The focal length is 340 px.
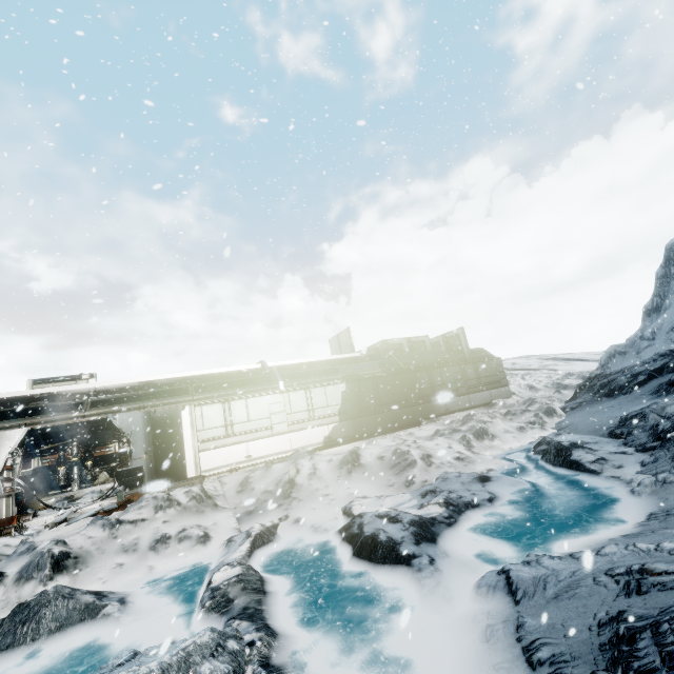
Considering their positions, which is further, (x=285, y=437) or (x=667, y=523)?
(x=285, y=437)

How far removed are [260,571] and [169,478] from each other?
7.52m

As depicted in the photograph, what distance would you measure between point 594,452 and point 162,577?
1086 cm

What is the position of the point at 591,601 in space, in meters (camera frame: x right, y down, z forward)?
(2.62, 2.72, 3.47)

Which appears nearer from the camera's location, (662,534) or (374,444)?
(662,534)

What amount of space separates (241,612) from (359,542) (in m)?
2.28

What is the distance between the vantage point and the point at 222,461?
1316 centimetres

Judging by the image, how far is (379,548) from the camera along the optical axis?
5781 mm

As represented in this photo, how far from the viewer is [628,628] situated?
2676 millimetres

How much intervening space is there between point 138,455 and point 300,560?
796 cm

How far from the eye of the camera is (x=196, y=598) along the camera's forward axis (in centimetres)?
604

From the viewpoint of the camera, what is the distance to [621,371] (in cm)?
1678

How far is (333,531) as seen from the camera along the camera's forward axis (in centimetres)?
770

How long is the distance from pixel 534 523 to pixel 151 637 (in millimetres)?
6854

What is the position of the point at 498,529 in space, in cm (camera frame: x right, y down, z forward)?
(316, 375, 658)

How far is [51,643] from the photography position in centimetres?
524

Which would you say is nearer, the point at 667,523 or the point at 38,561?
the point at 667,523

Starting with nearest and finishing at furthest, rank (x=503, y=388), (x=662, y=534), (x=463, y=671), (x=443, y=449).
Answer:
(x=463, y=671) → (x=662, y=534) → (x=443, y=449) → (x=503, y=388)

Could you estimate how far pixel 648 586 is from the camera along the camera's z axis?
3.20 meters

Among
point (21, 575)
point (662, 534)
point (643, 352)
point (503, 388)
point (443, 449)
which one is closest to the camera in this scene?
point (662, 534)

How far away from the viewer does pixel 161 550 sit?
7715 millimetres

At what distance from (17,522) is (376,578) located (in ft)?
33.3

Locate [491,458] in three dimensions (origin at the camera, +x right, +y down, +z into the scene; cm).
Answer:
(498, 393, 1088)
